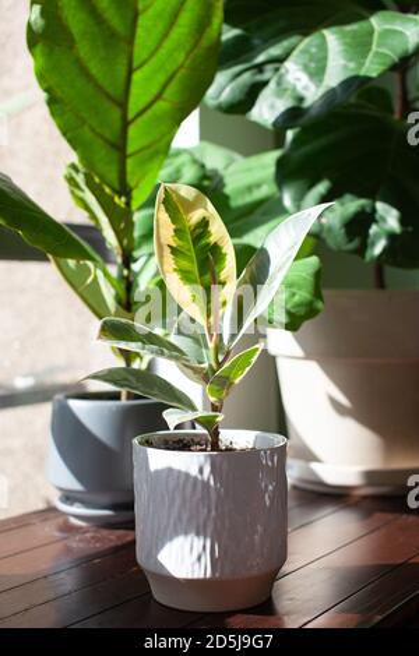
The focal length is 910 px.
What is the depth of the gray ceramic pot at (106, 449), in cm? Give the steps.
Edges: (109, 390), (109, 525)
Physical span ≈ 16.7 cm
Span in pixels = 525 - 390 = 135 px
Depth = focal length · physical span / span in pixels = 910 · 16.7 / 135 = 112.6 cm
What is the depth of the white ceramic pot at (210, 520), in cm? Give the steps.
Edges: (222, 429), (222, 612)
Physical span ≈ 17.0 cm
Span in pixels = 612 - 429 = 183 px
Depth = focal length · physical span / span in pixels = 910 · 17.0 / 183 = 84.5 cm
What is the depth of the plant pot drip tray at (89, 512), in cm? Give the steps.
Edges: (54, 507), (133, 520)
Physical span ≈ 10.1 cm
Span in pixels = √((133 - 54)² + (520 - 507)²) = 80 px
Depth = focal length · physical span / span in pixels = 910 · 10.1 / 80 = 114.9 cm
